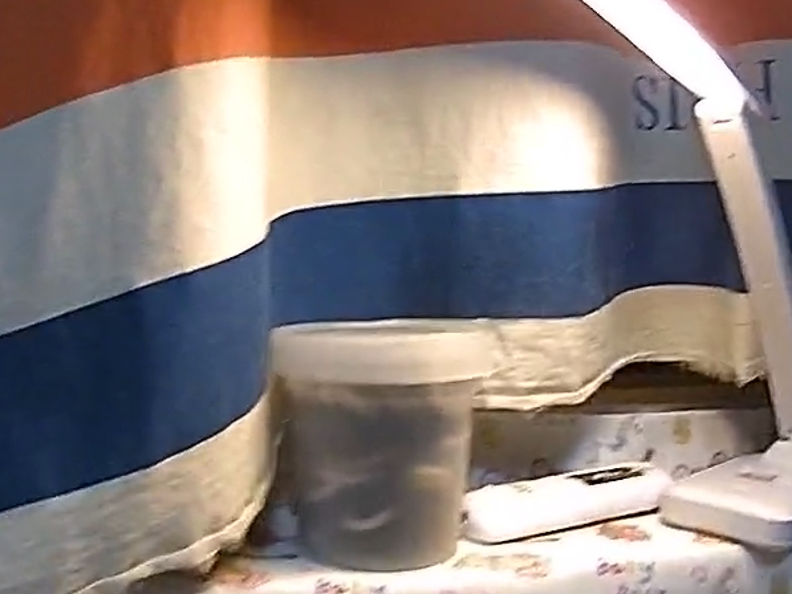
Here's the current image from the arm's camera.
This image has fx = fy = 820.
Question: i need the depth for the plastic tub near (376,395)
(in mm) Roughly is fine. Just the number.
Answer: 344

Question: How wide does the hand have to open to take the plastic tub near (376,395)? (in mm) Roughly is fine. Just the number.
Answer: 82

Question: How far from the camera would you say the desk lamp near (774,497) is? (in mm) Roughly is fine. Just the number.
Answer: 367

